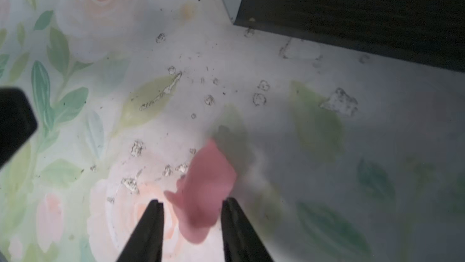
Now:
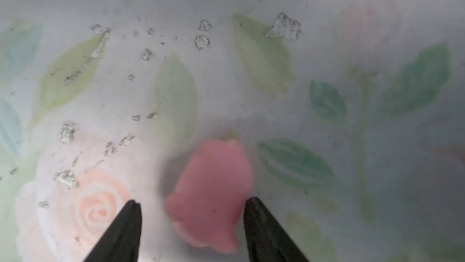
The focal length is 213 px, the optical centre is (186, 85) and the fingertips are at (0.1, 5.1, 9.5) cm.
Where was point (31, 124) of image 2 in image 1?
[111, 135]
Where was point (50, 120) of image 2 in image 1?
[125, 135]
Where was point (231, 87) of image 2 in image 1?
[279, 145]
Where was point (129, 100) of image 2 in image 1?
[189, 134]
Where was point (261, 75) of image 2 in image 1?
[311, 141]
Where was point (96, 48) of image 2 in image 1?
[168, 86]
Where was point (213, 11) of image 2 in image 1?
[273, 74]
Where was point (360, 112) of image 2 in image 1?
[409, 201]
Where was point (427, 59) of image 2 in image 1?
out of view
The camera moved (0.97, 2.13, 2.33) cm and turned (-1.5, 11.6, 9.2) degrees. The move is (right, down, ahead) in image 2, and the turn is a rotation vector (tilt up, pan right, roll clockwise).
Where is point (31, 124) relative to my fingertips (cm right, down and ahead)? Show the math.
Same point in image 1: (111, 135)
Lens distortion: small
With the camera's turn undone = (111, 135) rotated by (1.5, -11.6, -9.2) degrees = (69, 150)
Parallax in x = 69 - 31 = 38 px
Pixels from centre = 69 - 186 = -117 px
Depth = (focal length * move right - pixels from centre * move ahead) / parallax = (213 * 0.97 - (-117) * 2.33) / 38 = (206.61 - (-272.61)) / 38 = 479.22 / 38 = 12.6 cm
Right of the camera: about -9.2 cm
Down from the camera: about 2.1 cm
From the fingertips = (right, down, depth) - fingertips = (-9.2, 2.1, 12.6) - (0.1, 5.1, 9.5) = (-9.3, -3.0, 3.1) cm
Would the fingertips close on that exact spot? no
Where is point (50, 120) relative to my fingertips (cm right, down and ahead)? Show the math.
Same point in image 1: (125, 135)
Lens distortion: small
With the camera's turn undone = (125, 135) rotated by (1.5, -11.6, -9.2) degrees = (85, 146)
Parallax in x = 85 - 50 = 35 px
Pixels from centre = 85 - 186 = -101 px
Depth = (focal length * move right - pixels from centre * move ahead) / parallax = (213 * 0.97 - (-101) * 2.33) / 35 = (206.61 - (-235.33)) / 35 = 441.94 / 35 = 12.6 cm
Right of the camera: about -8.0 cm
Down from the camera: about 1.9 cm
From the fingertips = (right, down, depth) - fingertips = (-8.0, 1.9, 12.6) - (0.1, 5.1, 9.5) = (-8.1, -3.2, 3.1) cm
Would the fingertips close on that exact spot? no
